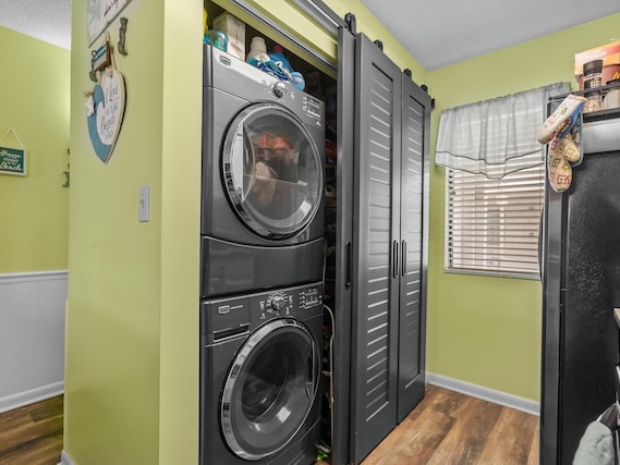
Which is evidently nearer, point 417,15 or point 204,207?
point 204,207

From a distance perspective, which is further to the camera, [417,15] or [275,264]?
[417,15]

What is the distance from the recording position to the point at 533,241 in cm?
229

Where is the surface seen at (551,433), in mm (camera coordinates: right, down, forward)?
(936, 780, 1275)

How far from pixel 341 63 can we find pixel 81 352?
1.91 meters

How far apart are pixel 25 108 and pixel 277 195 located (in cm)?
221

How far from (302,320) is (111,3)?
1.59 metres

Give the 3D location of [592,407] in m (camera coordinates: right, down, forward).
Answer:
(1.04, 0.65, 1.21)

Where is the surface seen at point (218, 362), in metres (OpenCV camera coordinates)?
(-0.33, 0.47, 1.22)

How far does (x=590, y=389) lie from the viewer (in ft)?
3.98

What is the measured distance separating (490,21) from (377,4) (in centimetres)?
75

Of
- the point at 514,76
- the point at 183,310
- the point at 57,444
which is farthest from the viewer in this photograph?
the point at 514,76

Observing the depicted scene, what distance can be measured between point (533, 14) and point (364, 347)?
2231 millimetres

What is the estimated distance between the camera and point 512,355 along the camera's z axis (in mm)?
2378

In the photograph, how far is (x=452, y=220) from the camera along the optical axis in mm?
2657

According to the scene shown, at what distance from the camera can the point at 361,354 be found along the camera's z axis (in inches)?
69.8

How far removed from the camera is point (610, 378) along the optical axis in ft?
3.89

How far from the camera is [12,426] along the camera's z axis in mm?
2124

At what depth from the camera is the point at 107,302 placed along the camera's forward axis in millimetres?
1419

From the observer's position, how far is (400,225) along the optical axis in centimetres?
211

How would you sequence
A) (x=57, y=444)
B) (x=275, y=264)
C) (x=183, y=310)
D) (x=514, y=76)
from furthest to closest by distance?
(x=514, y=76) → (x=57, y=444) → (x=275, y=264) → (x=183, y=310)

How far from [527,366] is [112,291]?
8.56ft
